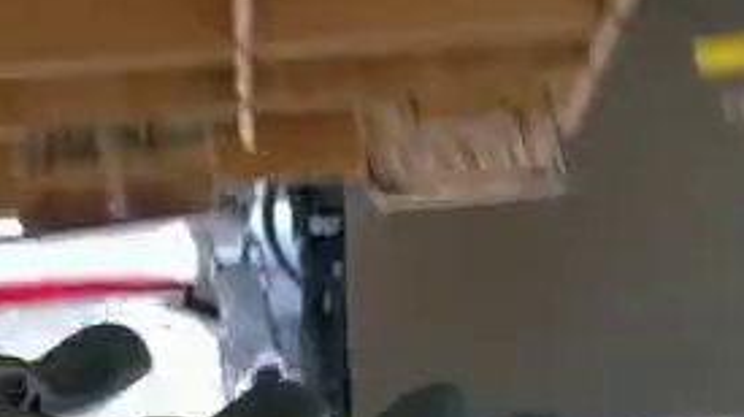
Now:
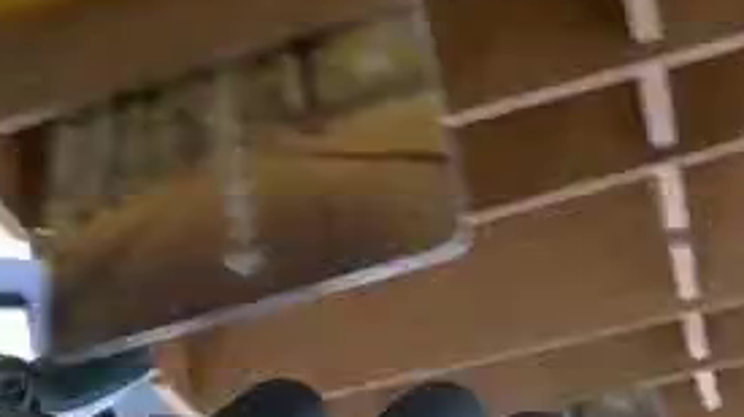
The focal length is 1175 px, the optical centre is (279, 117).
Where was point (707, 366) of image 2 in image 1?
[248, 106]
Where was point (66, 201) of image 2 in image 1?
out of view
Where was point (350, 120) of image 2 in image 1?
out of view
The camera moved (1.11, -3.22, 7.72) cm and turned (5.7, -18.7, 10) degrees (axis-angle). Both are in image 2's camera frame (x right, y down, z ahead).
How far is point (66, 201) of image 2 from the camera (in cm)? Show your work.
Same point in image 1: out of view, so can't triangulate
Depth ~ 16.2 cm
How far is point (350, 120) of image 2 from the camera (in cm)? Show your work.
Same point in image 1: out of view, so can't triangulate
Depth ~ 15.2 cm
